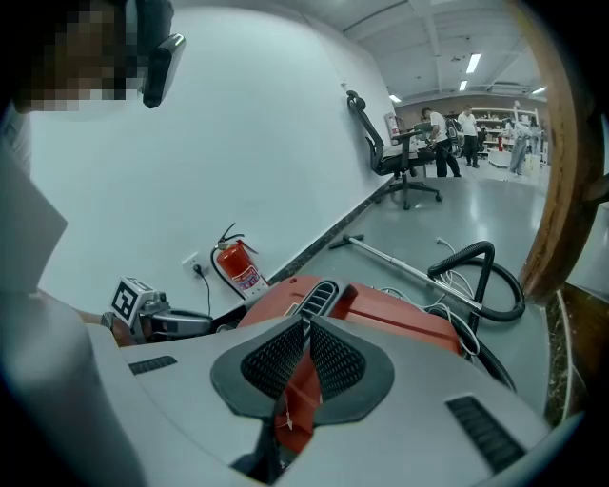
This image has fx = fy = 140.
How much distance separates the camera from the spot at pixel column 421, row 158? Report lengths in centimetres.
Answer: 87 cm.
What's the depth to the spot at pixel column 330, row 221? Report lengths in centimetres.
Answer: 108 cm.
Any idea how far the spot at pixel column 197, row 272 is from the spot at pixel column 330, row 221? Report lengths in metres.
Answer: 0.91 m.
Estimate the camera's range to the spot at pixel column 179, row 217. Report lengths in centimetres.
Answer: 48 cm.
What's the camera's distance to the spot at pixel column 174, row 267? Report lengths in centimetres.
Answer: 48 cm.
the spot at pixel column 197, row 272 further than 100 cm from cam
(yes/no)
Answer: No.
